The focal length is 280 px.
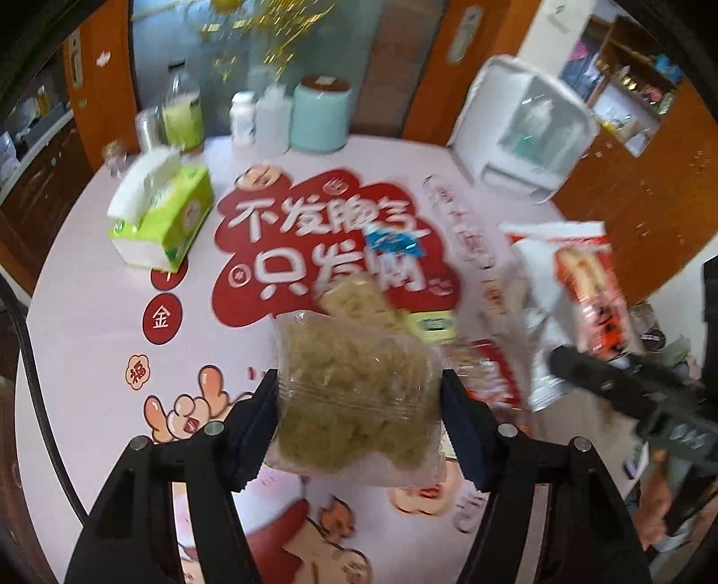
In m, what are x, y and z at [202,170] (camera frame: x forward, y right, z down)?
(0.288, -0.202, -0.175)

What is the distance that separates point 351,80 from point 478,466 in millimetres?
641

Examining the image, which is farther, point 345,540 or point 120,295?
point 120,295

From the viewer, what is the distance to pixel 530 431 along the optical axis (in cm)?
26.7

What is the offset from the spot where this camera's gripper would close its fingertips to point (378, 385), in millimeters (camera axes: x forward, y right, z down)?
(-37, 8, -6)

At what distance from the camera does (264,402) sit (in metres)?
0.08

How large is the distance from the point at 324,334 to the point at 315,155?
0.46 meters

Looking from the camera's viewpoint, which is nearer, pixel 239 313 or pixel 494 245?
pixel 239 313

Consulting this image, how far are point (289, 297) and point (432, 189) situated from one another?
338 millimetres

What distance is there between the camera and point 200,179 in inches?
11.11

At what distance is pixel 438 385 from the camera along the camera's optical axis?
0.10 metres

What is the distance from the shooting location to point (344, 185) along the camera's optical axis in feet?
1.36

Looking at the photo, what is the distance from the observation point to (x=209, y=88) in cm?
35.7

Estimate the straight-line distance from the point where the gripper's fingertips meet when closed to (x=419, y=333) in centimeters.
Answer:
17.3

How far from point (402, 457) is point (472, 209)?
18.99 inches

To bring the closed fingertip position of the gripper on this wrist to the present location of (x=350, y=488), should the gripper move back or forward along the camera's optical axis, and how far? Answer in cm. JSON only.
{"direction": "forward", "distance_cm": 8.3}

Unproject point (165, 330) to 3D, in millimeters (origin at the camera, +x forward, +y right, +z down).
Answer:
(247, -208, 29)

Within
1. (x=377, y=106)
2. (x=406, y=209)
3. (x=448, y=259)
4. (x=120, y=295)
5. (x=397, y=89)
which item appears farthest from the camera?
(x=377, y=106)

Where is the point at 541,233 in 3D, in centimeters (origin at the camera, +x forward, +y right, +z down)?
(12.9, 10.6, -4.1)

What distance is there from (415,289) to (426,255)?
0.210 feet

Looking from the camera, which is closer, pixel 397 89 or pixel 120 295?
pixel 120 295

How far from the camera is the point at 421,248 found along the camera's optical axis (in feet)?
1.24

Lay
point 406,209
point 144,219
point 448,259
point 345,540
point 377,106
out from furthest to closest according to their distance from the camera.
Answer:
point 377,106 > point 406,209 > point 448,259 > point 144,219 > point 345,540

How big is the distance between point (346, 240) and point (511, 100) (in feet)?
1.29

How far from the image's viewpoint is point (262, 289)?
0.974ft

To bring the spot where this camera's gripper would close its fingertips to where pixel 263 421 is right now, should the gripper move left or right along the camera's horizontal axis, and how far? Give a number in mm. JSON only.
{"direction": "left", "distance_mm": 29}

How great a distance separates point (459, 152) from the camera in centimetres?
51.3
